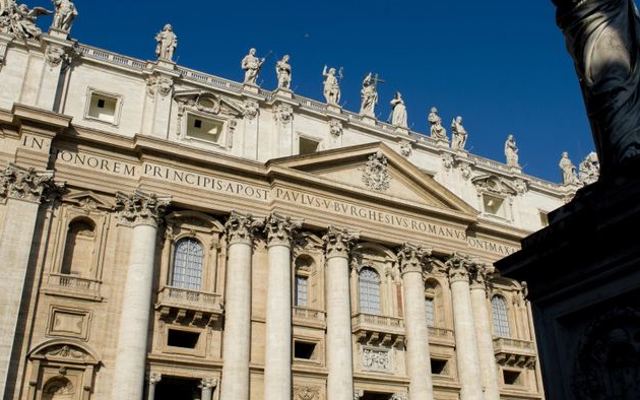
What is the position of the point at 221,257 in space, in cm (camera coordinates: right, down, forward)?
(-409, 240, 2982)

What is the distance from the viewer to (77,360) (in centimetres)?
2539

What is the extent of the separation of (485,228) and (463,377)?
8.54 m

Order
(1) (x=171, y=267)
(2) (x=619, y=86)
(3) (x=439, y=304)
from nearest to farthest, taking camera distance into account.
(2) (x=619, y=86) → (1) (x=171, y=267) → (3) (x=439, y=304)

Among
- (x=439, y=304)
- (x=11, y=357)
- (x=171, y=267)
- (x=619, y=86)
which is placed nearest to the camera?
(x=619, y=86)

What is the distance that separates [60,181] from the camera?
89.6 ft

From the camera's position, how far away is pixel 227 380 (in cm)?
2702

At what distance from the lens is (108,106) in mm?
30582

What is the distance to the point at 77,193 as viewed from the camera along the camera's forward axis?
27754 mm

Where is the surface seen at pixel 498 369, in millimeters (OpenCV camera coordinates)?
(8746, 8286, 34677)

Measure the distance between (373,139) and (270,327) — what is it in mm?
12408

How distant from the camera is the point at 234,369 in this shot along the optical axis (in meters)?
27.1

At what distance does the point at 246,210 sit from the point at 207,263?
277cm

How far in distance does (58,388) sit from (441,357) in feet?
55.5

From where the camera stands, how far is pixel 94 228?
27914 mm

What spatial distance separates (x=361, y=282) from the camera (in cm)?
3301

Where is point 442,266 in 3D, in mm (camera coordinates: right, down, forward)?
(6142, 3332, 35403)

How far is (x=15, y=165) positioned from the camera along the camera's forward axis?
26453 mm

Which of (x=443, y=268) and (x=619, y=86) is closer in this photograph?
(x=619, y=86)

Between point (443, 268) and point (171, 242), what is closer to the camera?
point (171, 242)

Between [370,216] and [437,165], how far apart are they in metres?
6.75

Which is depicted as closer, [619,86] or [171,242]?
[619,86]

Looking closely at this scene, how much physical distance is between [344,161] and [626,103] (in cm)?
2690
